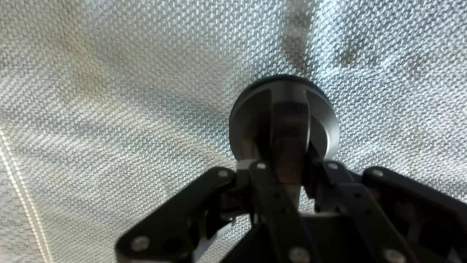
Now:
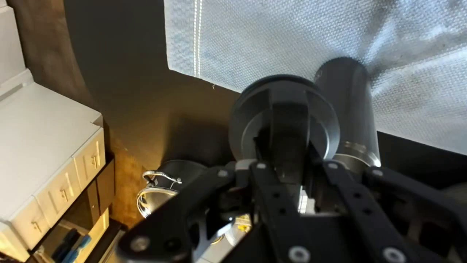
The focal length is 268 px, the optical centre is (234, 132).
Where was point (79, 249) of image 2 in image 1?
out of view
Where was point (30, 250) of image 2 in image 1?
out of view
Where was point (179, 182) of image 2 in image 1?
out of view
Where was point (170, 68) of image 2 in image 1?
out of view
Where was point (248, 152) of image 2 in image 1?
moved
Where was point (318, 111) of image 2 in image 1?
moved
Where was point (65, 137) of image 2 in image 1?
out of view
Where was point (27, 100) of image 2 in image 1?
out of view
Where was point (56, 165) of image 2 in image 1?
out of view
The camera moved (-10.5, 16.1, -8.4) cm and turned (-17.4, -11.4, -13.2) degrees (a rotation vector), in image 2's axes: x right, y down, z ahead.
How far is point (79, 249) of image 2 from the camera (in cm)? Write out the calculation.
Same point in image 1: out of view, so can't triangulate
Depth ≈ 222.7 cm
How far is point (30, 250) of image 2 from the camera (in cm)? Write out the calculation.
Same point in image 1: out of view, so can't triangulate
Depth ≈ 154.8 cm
